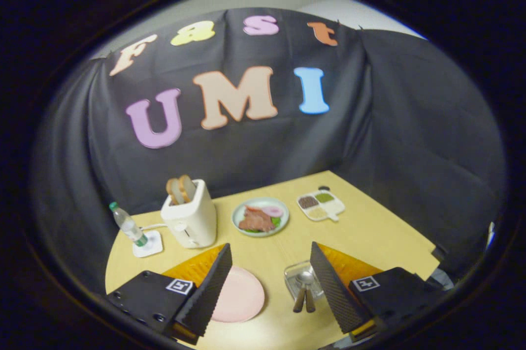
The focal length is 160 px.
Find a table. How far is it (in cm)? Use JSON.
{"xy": [378, 231], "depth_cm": 44.5}
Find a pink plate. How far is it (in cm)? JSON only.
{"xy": [241, 296], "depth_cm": 28.6}
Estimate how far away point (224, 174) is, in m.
0.77
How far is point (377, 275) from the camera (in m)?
0.06
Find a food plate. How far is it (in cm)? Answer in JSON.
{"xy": [260, 217], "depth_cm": 51.8}
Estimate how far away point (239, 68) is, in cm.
51.8
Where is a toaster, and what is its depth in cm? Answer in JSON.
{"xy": [192, 216], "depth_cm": 36.9}
